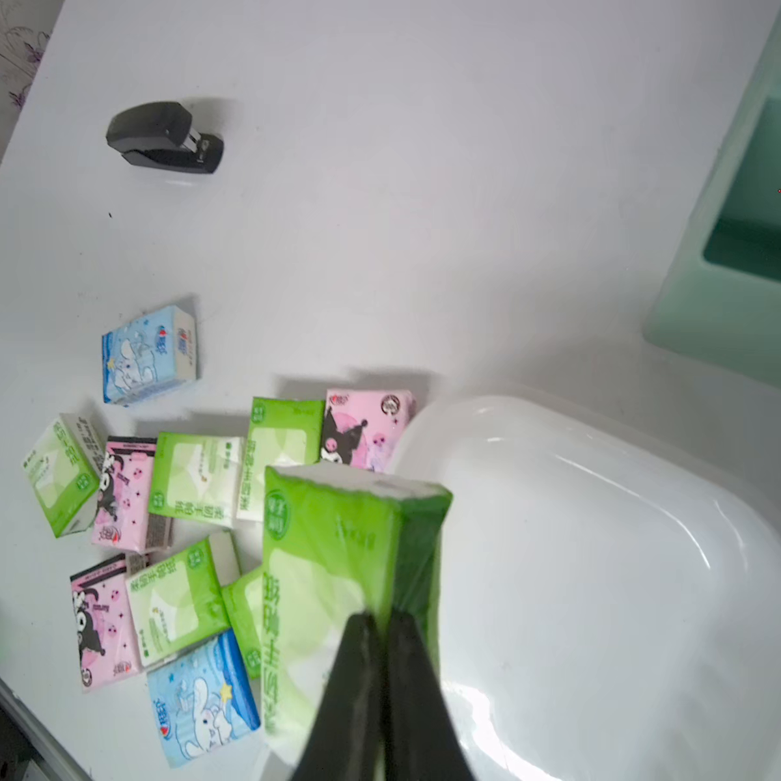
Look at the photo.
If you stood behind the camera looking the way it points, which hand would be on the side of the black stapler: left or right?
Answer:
left
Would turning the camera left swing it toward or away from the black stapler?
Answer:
toward
